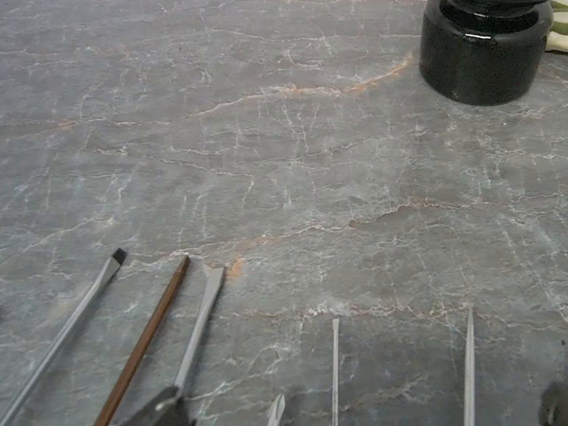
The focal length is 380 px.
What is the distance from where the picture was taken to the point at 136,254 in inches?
8.84

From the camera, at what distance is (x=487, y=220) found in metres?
0.193

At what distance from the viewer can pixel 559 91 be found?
24.5 centimetres

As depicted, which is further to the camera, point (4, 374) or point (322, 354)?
point (4, 374)

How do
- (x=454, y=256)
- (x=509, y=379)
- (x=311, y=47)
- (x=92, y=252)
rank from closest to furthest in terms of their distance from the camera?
(x=509, y=379), (x=454, y=256), (x=92, y=252), (x=311, y=47)

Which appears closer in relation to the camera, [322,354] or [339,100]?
[322,354]

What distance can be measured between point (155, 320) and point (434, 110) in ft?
0.693

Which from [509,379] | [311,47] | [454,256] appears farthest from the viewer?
[311,47]

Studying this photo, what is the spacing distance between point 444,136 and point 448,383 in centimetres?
15.0

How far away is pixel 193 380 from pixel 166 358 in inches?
0.69

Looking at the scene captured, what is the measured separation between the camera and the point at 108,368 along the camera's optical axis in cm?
18.9

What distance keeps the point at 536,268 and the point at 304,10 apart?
1.015 ft

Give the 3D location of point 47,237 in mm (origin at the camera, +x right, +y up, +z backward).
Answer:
(-126, -12, -243)

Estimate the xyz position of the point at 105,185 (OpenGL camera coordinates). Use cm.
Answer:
(-10.6, 1.7, -26.1)

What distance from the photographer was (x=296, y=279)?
0.643 ft

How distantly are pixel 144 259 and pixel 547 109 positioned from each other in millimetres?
276

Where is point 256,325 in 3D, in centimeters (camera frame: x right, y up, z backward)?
(-1.1, -4.9, -18.6)

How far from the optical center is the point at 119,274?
219mm

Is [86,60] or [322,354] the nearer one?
[322,354]

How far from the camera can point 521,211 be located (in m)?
0.192

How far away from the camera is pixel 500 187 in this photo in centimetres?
20.4

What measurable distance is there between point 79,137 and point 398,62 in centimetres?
24.0

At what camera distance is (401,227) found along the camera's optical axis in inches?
7.95
